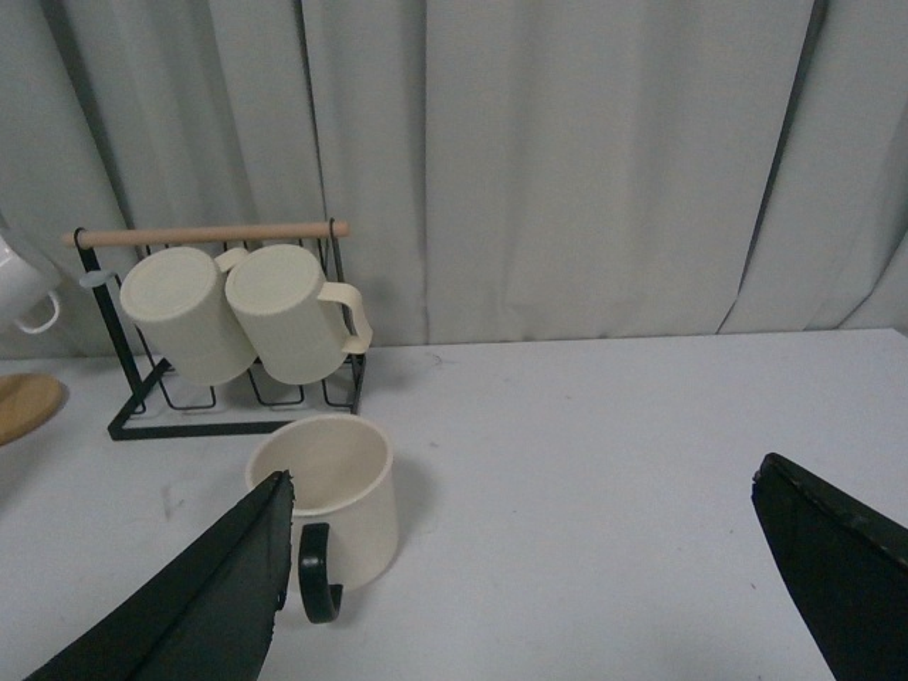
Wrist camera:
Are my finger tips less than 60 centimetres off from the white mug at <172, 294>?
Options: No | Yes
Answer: Yes
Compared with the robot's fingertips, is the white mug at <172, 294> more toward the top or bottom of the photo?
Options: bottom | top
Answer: top
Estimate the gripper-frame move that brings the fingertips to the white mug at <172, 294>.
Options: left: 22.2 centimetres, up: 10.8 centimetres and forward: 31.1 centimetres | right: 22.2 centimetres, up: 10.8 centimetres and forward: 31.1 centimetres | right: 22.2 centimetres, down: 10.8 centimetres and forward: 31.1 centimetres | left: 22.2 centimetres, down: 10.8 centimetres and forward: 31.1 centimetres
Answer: left: 22.2 centimetres, down: 10.8 centimetres and forward: 31.1 centimetres
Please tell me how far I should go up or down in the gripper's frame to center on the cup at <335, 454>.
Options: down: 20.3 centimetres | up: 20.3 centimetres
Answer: down: 20.3 centimetres
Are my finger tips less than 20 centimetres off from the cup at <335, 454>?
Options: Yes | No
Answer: No
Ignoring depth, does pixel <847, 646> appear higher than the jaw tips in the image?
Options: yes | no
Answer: no
